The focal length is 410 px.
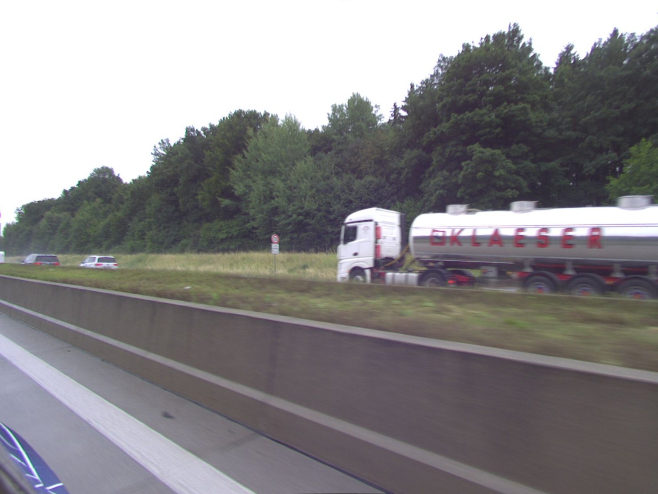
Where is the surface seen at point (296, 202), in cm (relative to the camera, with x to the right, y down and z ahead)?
(-450, -610, 5822)

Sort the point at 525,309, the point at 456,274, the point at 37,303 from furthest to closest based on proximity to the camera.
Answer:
the point at 456,274 > the point at 37,303 > the point at 525,309

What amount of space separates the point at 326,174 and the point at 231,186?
681 inches

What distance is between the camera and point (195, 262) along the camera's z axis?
5117 centimetres

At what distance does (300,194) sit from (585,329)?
173 feet

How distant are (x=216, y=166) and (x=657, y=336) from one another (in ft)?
242

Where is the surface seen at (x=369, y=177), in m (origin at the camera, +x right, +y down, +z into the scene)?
(5.82, -9.58, 57.79)

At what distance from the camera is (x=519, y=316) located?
3604 millimetres

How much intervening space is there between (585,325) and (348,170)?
58.7m

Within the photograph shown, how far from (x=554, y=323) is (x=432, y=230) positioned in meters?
14.9

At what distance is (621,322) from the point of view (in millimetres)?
3229

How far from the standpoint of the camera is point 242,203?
69.2 m

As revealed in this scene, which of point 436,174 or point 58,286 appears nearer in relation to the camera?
point 58,286

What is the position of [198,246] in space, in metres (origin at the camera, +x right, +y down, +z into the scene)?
(-23.11, -0.09, 74.15)

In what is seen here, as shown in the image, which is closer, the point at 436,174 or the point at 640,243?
the point at 640,243

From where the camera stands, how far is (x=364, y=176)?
57808 mm

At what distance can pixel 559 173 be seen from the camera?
1564 inches

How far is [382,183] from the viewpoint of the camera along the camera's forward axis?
5154cm

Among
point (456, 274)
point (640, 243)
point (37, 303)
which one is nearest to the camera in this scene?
point (37, 303)

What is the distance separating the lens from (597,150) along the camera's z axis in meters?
40.2

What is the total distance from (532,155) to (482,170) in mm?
9896

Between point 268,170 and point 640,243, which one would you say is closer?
point 640,243

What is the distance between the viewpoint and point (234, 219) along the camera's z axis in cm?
7749
